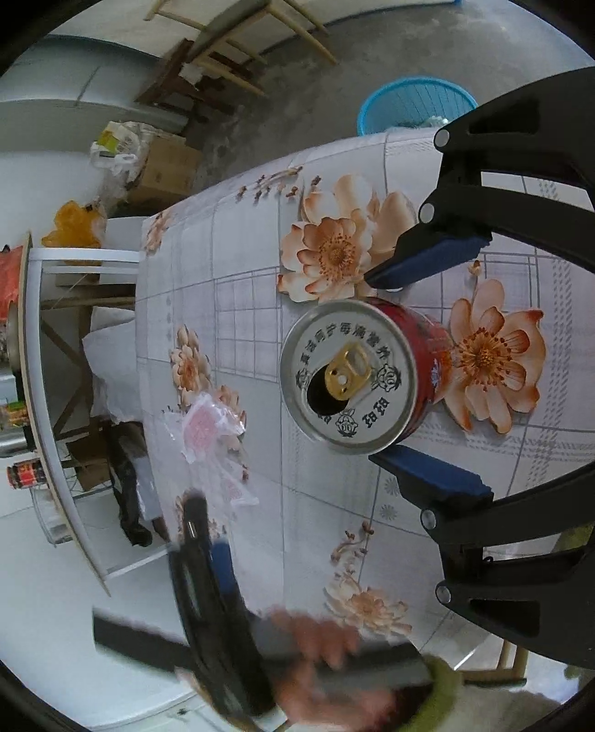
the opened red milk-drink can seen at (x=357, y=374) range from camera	9.6 cm
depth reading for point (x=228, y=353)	28.1 cm
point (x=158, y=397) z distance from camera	40.9 cm
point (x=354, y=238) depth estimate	18.1 cm
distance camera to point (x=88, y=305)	106.0 cm
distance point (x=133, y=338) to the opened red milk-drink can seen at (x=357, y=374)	128.1 cm
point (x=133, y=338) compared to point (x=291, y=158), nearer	point (x=291, y=158)
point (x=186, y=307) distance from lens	32.2 cm
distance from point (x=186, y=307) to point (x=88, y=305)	119.1 cm
